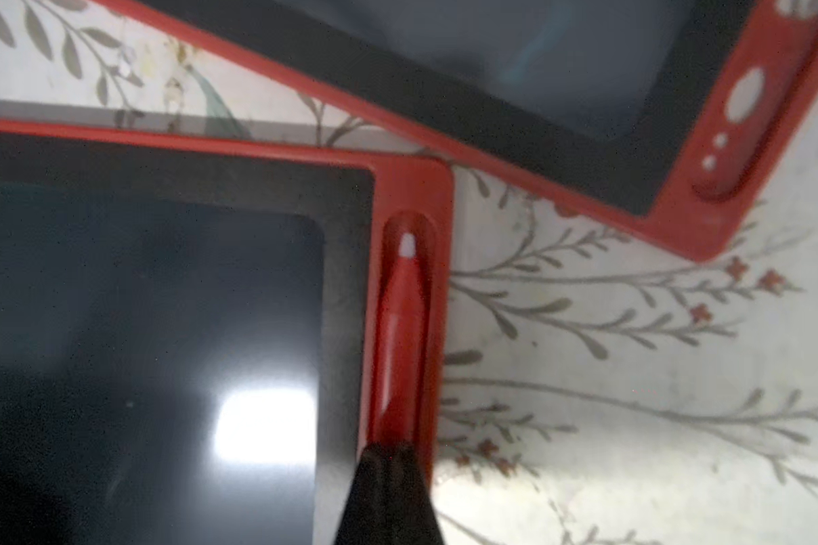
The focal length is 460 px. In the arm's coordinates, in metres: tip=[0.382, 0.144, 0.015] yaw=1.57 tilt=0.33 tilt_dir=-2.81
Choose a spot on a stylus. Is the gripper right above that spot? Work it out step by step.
Stylus: at (400, 332)
Where the gripper would land: (398, 458)
Error right in the image ≈ 0.001 m
Error up in the image ≈ 0.028 m
Image right, in the arm's axes = (cos(yaw), sin(yaw)) = (cos(1.57), sin(1.57)) = (0.001, 1.000)
Image up, in the arm's axes = (-sin(yaw), cos(yaw)) = (-1.000, 0.001)
Move = error right × image right + error up × image up = 0.001 × (0.001, 1.000) + 0.028 × (-1.000, 0.001) = (-0.028, 0.001) m
New position = tip + move = (0.382, 0.144) + (-0.028, 0.001) = (0.354, 0.145) m
Length of the move = √((-0.028)² + 0.001²) = 0.028 m
Lined up (within 0.02 m)? 0.028 ≥ 0.02, so no
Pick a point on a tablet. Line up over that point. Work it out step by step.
Tablet: at (44, 305)
Where the gripper would land: (398, 458)
Error right in the image ≈ -0.076 m
Error up in the image ≈ 0.030 m
Image right, in the arm's axes = (cos(yaw), sin(yaw)) = (cos(1.57), sin(1.57)) = (0.001, 1.000)
Image up, in the arm's axes = (-sin(yaw), cos(yaw)) = (-1.000, 0.001)
Move = error right × image right + error up × image up = -0.076 × (0.001, 1.000) + 0.030 × (-1.000, 0.001) = (-0.030, -0.076) m
New position = tip + move = (0.382, 0.144) + (-0.030, -0.076) = (0.352, 0.068) m
Length of the move = √((-0.030)² + (-0.076)²) = 0.082 m
Already lined up (within 0.02 m)? 0.082 ≥ 0.02, so no
